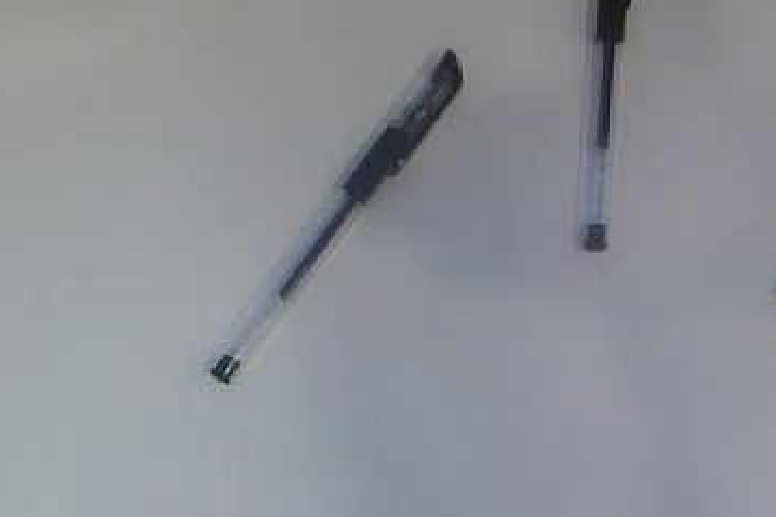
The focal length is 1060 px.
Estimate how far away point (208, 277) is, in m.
0.381
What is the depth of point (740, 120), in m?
0.414
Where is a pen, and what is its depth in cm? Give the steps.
Location: (435, 83)
Endpoints: (220, 382), (457, 59)
Apparent size = √((457 - 220)² + (382 - 59)²) = 401 px
Physical size ≈ 15.0 cm
Depth = focal length × physical size / apparent size = 1060 × 15.0 / 401 = 39.7 cm
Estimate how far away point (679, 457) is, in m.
0.387
